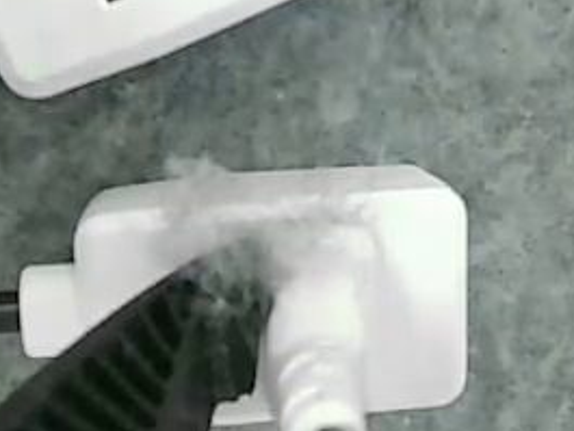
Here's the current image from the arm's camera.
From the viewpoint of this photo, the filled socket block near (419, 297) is 0.133 meters away.
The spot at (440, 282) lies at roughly 0.133 meters from the camera.
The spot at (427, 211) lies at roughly 0.130 meters from the camera.
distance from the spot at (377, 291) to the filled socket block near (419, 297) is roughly 0.006 meters
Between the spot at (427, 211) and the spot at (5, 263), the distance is 0.058 meters.
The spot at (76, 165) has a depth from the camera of 0.134 meters.
